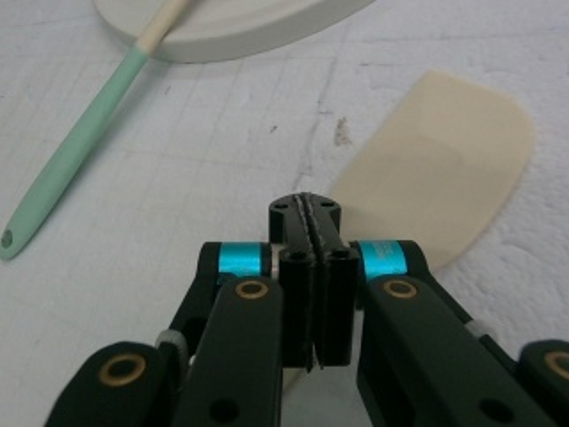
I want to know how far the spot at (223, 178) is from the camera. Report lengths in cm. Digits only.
13.4
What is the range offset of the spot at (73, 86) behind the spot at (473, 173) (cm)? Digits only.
8.3
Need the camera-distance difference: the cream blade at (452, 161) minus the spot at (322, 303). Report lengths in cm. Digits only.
3.3
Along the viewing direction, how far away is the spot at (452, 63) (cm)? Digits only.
12.2
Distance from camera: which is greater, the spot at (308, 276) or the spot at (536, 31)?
spot at (536, 31)
